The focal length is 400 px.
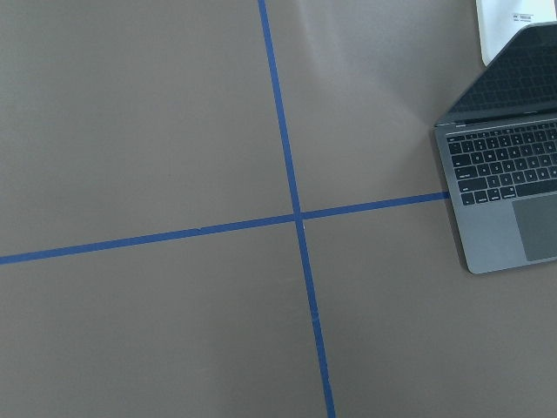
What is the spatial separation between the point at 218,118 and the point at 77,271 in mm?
275

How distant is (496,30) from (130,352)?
0.70m

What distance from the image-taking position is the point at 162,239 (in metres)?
0.53

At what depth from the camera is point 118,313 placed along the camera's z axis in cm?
51.4

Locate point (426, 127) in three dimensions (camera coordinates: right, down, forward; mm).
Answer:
(214, -120, 585)

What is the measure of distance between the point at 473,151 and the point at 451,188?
0.07m

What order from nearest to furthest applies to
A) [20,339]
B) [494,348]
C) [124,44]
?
[20,339] → [494,348] → [124,44]

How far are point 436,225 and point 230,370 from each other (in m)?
0.34

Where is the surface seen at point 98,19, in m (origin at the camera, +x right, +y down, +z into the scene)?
(-0.260, -0.277, 0.583)

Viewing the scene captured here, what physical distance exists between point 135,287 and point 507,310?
49.6 centimetres

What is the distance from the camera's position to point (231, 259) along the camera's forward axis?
0.53m

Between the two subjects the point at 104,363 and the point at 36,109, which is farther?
the point at 36,109

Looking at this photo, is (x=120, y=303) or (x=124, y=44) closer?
(x=120, y=303)

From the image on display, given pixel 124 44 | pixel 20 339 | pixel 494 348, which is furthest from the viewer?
pixel 124 44

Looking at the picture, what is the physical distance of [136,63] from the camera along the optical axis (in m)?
0.57

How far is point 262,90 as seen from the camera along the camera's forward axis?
57.9 centimetres

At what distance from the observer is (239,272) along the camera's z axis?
53.2cm

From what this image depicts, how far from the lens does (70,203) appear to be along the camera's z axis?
53.4 centimetres

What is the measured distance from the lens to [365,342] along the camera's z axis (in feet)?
1.73

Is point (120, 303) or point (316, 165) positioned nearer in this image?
point (120, 303)

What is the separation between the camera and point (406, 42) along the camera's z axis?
60.8 centimetres

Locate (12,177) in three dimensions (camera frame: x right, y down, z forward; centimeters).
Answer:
(-35.4, -4.5, 53.6)

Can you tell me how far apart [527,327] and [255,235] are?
0.39m
